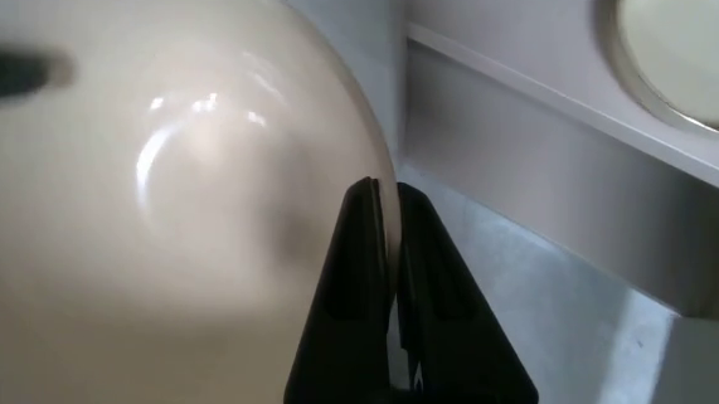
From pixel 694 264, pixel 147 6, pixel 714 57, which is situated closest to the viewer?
pixel 147 6

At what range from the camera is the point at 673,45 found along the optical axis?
25.1 cm

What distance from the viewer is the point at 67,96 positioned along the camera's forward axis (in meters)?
0.17

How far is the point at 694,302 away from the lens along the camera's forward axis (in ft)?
1.53

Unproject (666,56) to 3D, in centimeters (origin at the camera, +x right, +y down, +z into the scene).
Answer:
(18.5, -8.8, 25.0)

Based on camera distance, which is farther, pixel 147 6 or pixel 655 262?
pixel 655 262

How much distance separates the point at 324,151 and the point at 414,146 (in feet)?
1.26

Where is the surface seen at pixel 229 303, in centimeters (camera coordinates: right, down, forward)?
(-5.9, 4.6, 18.7)

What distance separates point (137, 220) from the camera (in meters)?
0.19

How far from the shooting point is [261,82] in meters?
0.17

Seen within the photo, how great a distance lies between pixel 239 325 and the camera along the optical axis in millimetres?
183

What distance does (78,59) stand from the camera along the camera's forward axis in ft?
0.52

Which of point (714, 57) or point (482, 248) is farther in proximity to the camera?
point (482, 248)

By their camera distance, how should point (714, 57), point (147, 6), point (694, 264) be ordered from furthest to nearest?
1. point (694, 264)
2. point (714, 57)
3. point (147, 6)

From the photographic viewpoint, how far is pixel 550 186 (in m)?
0.50

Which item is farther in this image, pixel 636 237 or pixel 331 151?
pixel 636 237

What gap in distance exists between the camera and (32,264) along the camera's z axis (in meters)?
0.17

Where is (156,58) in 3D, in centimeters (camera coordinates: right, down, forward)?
(-8.1, -5.7, 16.4)

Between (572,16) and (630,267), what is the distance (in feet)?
1.12

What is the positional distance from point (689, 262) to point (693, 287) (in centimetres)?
2.8

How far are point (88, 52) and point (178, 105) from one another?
36 mm

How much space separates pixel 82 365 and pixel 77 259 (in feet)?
0.15

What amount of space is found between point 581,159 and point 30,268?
0.53 meters
